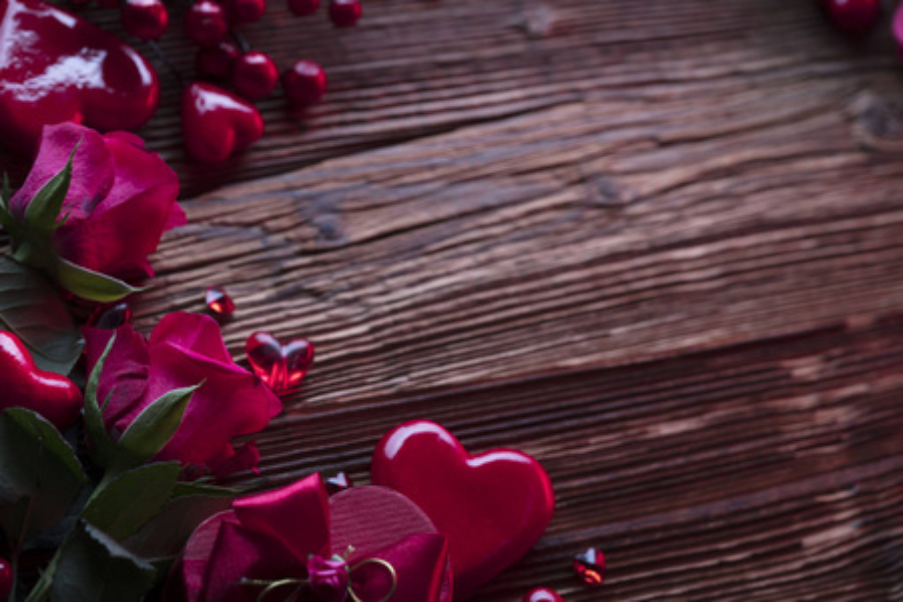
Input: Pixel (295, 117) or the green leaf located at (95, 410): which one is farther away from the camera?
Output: Pixel (295, 117), I'd say.
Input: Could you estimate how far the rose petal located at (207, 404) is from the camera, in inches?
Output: Somewhere near 15.8in.
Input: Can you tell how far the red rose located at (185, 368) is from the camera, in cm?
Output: 39.8cm from the camera.
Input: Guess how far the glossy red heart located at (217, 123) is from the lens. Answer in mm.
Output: It's 481mm away.
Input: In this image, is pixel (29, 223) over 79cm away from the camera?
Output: no
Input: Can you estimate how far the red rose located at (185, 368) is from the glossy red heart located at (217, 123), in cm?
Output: Best guess: 11.3cm.
